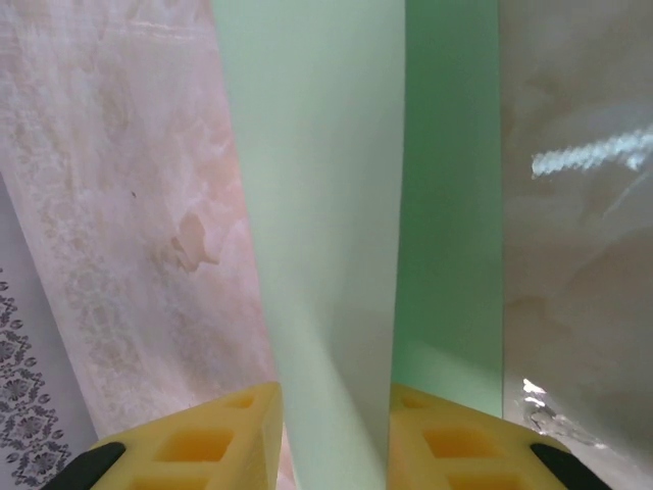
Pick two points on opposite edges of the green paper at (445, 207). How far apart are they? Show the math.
Physical span ≈ 2.4 cm
Edge pixels: (401, 207), (501, 208)
Apparent span = √((501 − 401)² + (208 − 207)²) = 100 px
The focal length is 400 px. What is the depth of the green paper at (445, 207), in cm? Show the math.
Distance = focal length × physical span ÷ apparent span = 400 × 2.4 ÷ 100 = 9.6 cm
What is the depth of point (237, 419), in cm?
7.2
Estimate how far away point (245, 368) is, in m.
0.19
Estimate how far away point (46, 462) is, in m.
0.58
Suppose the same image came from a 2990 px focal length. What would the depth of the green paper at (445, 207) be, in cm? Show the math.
Distance = focal length × physical span ÷ apparent span = 2990 × 2.4 ÷ 100 = 71.8 cm
